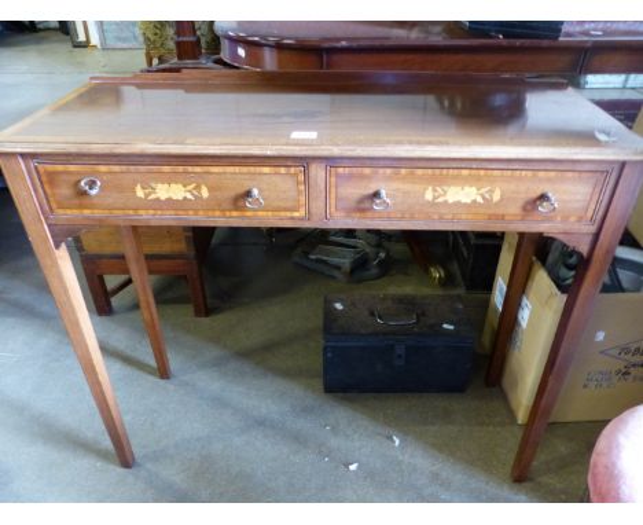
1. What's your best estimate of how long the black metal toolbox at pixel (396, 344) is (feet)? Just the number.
1.2
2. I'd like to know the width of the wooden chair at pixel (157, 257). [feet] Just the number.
1.2
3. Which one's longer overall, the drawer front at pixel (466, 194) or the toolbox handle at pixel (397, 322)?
drawer front
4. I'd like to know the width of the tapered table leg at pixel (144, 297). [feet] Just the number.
0.1
